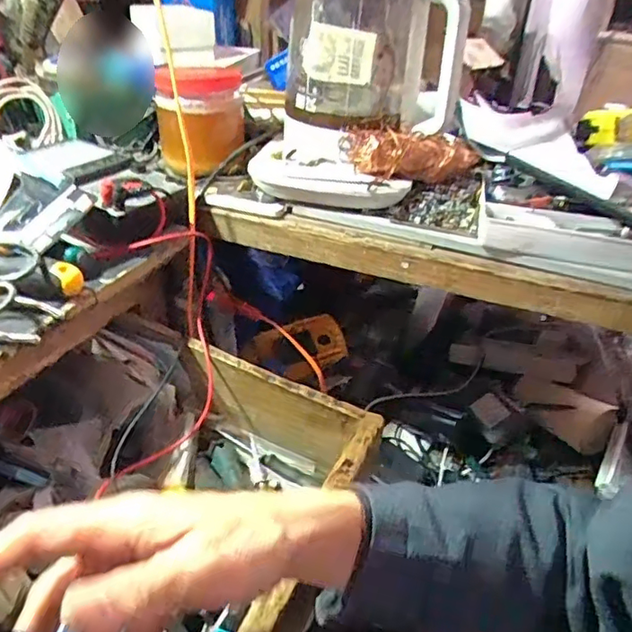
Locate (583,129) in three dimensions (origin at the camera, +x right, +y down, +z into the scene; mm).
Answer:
(296, -206, 638)

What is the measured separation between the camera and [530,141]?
0.666m

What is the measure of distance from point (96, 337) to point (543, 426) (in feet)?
1.855

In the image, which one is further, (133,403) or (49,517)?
(133,403)

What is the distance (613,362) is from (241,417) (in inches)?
20.05

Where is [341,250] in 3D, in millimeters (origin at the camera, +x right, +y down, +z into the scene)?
(25, -64, 558)

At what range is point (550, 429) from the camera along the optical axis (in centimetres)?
75.9

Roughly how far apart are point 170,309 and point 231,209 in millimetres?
132

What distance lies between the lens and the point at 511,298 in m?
0.510

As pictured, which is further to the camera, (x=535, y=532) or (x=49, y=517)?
(x=535, y=532)

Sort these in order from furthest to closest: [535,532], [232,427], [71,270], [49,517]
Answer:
[232,427], [71,270], [535,532], [49,517]

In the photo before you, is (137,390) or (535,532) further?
(137,390)

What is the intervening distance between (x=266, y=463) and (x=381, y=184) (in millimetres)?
295

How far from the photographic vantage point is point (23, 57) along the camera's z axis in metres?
0.721

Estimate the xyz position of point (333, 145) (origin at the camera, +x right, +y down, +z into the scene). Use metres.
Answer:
(0.018, -0.175, 0.593)

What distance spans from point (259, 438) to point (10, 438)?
224 millimetres

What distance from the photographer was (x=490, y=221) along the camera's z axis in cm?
50.3

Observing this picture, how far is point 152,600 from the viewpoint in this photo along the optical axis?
23.9cm

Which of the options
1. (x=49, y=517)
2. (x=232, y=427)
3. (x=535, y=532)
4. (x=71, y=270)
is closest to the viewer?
(x=49, y=517)

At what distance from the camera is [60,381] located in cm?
53.1

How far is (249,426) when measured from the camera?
0.580 meters

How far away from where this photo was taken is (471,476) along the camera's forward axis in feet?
2.586

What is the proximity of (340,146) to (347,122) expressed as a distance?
28 millimetres
